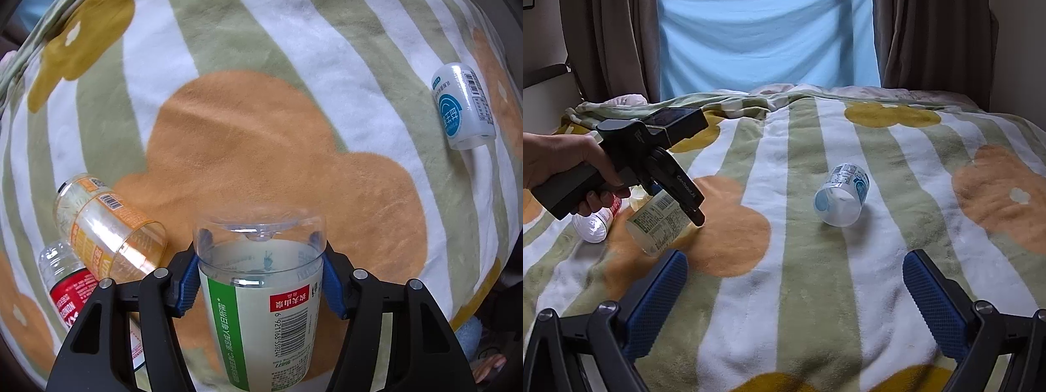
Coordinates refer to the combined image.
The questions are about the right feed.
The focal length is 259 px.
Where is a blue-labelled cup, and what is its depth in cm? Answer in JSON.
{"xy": [840, 195], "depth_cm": 30.4}
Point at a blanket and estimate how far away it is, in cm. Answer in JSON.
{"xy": [818, 270], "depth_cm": 26.0}
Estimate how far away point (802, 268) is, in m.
0.265
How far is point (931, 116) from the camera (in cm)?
54.6
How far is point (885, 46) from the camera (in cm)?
92.1
